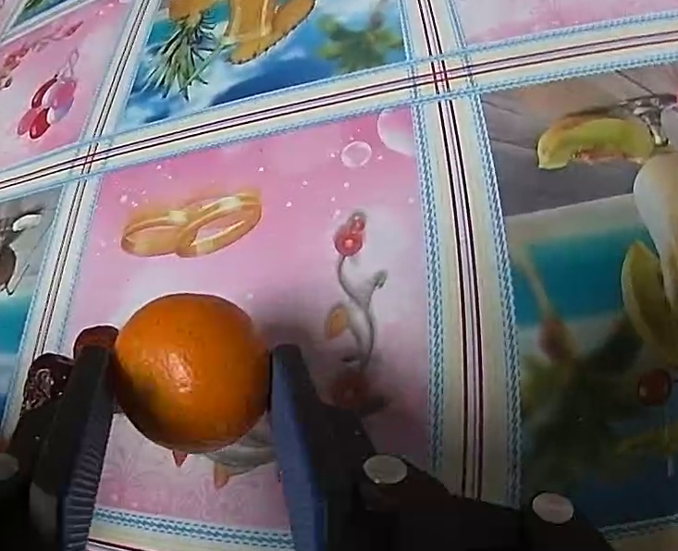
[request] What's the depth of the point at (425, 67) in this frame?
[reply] 0.183 metres
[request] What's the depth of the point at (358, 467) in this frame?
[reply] 0.085 metres
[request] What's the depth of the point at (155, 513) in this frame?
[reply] 0.141 metres
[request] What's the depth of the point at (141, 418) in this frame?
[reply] 0.105 metres
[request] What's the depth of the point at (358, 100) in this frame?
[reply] 0.186 metres
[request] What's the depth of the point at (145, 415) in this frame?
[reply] 0.105 metres
